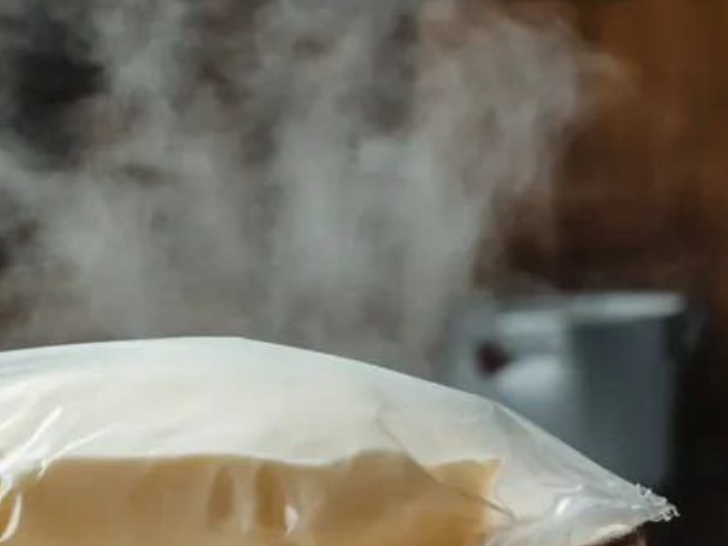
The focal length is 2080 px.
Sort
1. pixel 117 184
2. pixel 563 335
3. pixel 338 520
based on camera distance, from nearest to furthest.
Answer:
pixel 338 520
pixel 563 335
pixel 117 184

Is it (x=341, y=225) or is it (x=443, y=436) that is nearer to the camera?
(x=443, y=436)

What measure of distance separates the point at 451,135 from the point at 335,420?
192 cm

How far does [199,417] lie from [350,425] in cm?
5

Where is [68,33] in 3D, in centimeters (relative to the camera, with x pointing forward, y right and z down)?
(263, -37, -30)

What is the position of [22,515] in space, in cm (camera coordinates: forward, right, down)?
(63, -10, 7)

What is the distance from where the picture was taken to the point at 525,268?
8.49 ft

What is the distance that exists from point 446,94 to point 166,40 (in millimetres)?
387

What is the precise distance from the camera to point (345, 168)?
8.73 feet

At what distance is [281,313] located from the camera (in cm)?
264

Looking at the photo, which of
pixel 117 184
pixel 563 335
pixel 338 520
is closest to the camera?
pixel 338 520

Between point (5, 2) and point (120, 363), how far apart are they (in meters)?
2.00

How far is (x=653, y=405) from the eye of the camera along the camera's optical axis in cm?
228

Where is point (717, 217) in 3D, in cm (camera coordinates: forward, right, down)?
(260, 43, -7)

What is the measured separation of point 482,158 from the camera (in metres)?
2.58

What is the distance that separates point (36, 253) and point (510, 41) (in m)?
0.65

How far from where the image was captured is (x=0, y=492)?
63 centimetres

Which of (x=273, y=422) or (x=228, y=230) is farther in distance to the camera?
(x=228, y=230)

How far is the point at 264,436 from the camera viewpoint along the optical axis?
65 cm

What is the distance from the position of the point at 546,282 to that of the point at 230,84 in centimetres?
48

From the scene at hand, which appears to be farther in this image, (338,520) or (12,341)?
(12,341)

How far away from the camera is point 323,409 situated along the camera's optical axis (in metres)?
0.67

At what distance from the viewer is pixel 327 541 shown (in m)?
0.64
